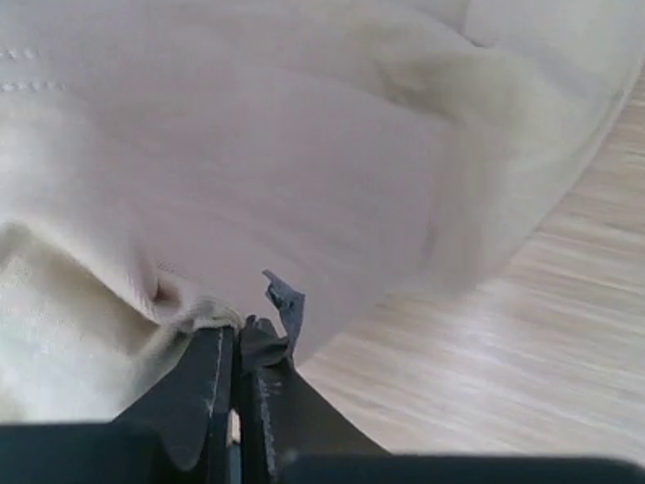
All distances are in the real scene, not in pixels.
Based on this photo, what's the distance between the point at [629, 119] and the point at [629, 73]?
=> 27 mm
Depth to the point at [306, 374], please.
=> I'd say 464 mm.
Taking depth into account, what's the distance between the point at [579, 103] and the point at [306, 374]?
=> Around 252 mm, point to point.
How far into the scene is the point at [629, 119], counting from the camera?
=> Looks like 398 mm.
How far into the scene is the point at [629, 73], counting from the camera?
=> Roughly 396 mm from the viewpoint.
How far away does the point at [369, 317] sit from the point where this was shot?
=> It's about 448 mm away.
